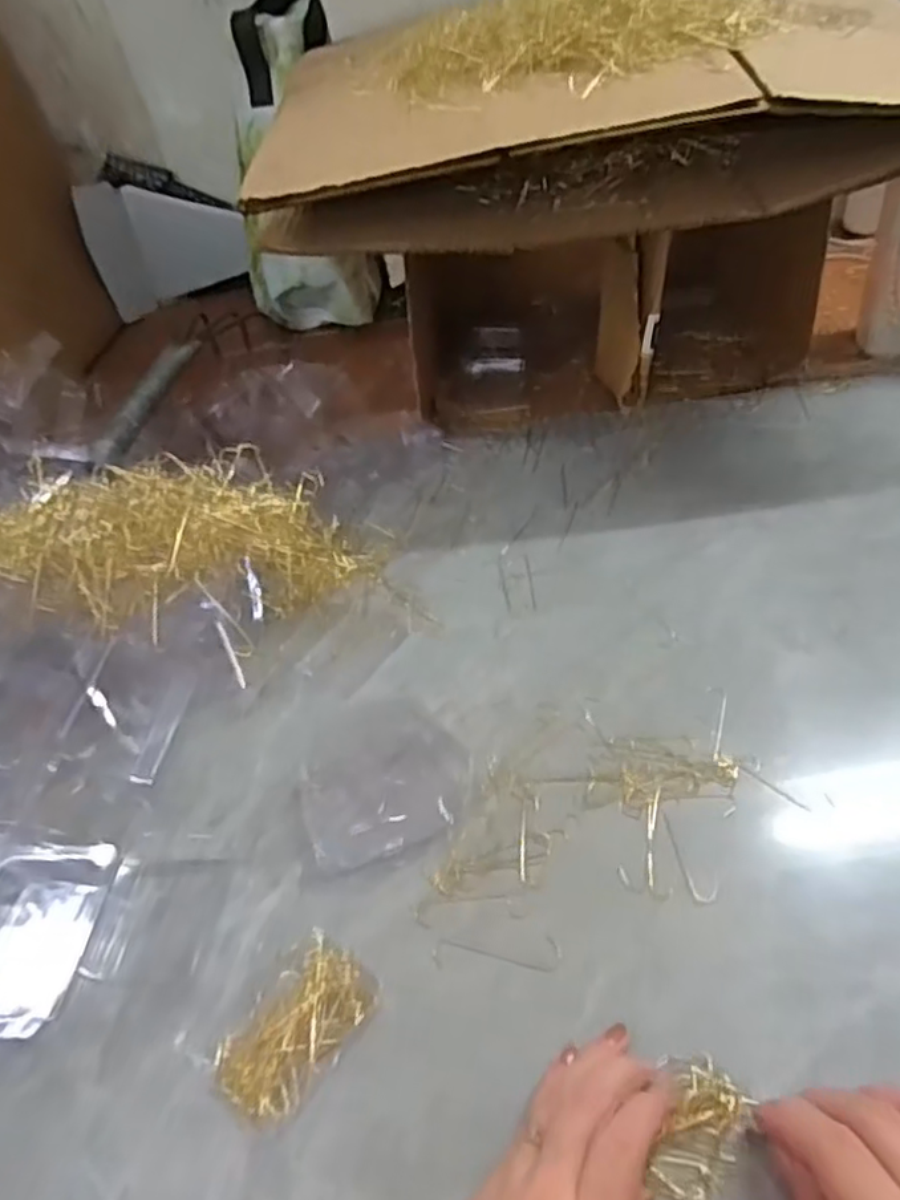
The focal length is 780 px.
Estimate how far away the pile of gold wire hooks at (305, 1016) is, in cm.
36.4
